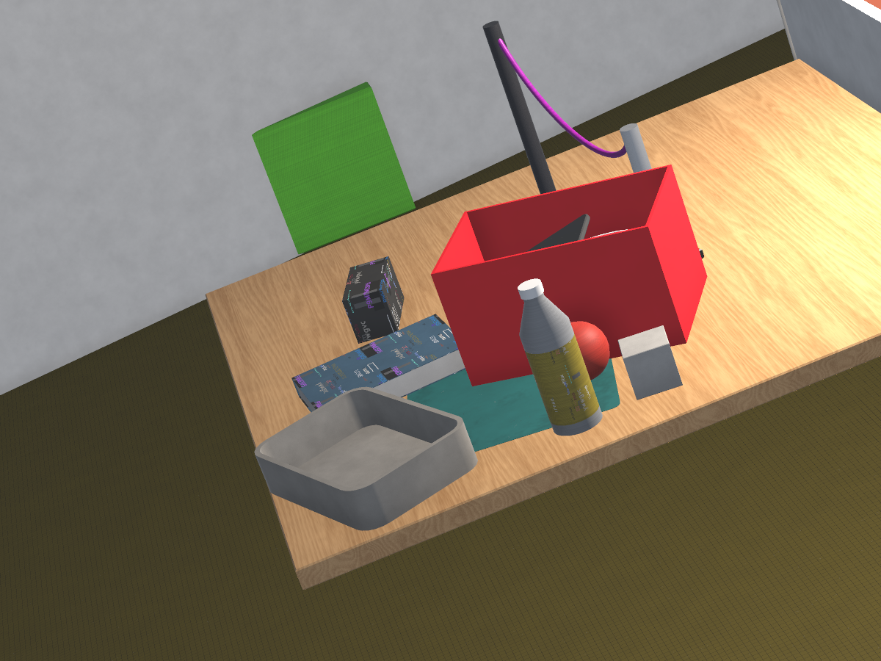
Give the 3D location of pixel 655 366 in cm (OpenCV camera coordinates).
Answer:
(26.8, 4.4, 301.1)

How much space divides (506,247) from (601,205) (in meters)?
0.15

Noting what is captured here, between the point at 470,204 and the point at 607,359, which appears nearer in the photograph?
the point at 607,359

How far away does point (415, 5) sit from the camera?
21.220 feet

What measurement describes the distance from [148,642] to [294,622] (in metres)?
0.33

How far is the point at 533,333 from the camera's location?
295.1 centimetres

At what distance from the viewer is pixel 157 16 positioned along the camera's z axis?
622.4 centimetres

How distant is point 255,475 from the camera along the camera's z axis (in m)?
5.33

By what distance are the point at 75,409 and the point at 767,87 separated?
2.65m

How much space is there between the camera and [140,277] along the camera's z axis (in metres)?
6.38

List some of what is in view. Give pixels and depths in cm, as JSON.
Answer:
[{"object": "box", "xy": [373, 300], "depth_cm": 347.4}, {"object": "bin", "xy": [366, 457], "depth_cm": 313.5}]

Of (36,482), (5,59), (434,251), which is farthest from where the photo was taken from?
(5,59)

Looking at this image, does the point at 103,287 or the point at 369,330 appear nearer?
the point at 369,330

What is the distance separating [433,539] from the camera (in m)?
4.77

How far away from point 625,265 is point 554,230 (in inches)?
9.45

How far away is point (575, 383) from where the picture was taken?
9.760ft

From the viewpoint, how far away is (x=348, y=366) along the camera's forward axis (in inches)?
132.17

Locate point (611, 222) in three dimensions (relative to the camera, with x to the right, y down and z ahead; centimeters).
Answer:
(23.2, -14.6, 329.4)
